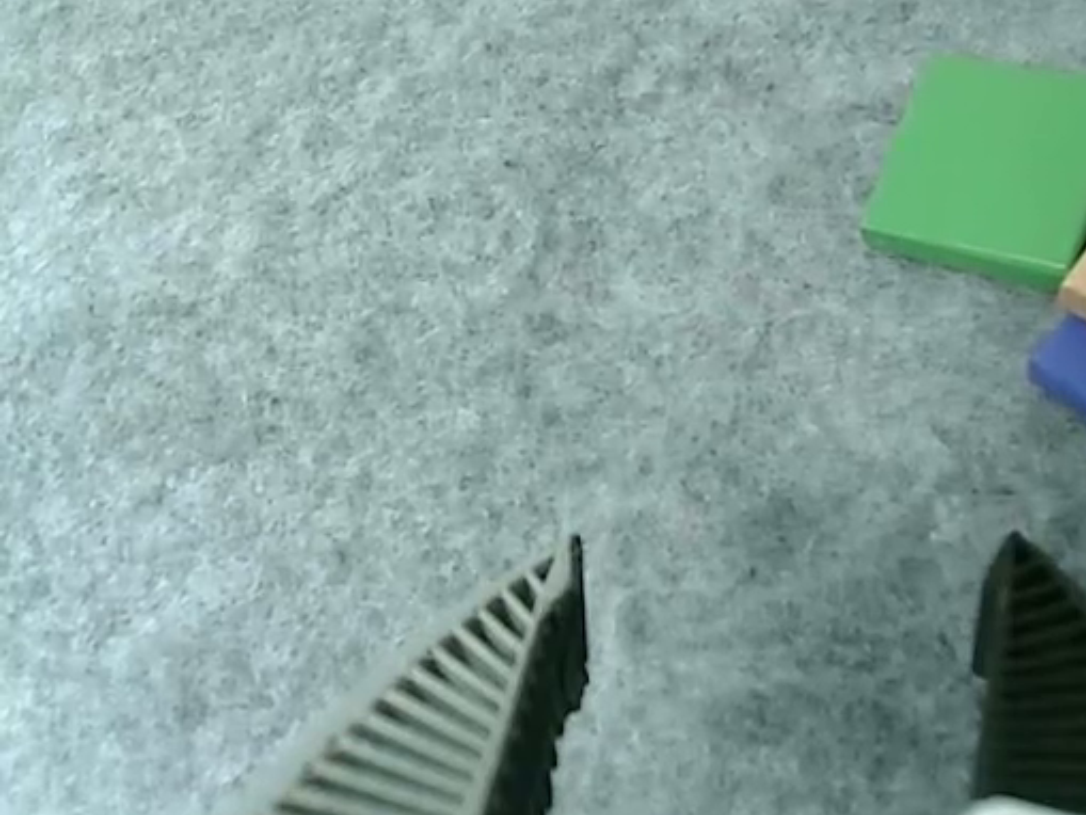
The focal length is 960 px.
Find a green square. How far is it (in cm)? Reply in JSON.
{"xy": [1003, 152], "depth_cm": 16.3}
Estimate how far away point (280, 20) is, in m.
0.241
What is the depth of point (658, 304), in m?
0.181
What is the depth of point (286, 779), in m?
0.083
